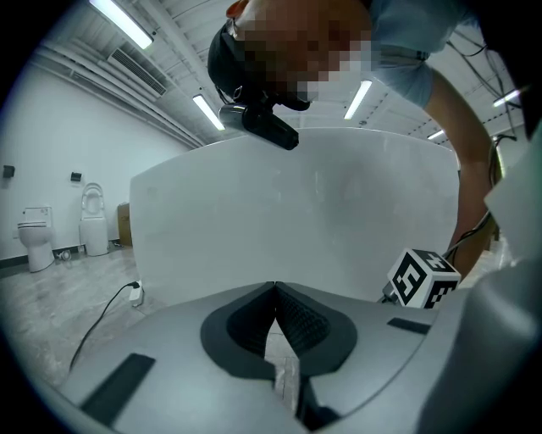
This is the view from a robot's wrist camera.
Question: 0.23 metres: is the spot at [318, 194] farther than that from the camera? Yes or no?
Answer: yes

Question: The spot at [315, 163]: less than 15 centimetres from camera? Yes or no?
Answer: no

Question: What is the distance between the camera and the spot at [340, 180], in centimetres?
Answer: 28.3 centimetres

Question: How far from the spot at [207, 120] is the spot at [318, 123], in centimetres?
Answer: 307.7 centimetres

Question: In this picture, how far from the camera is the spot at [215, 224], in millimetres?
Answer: 345 millimetres

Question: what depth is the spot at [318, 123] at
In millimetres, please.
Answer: 3112 millimetres

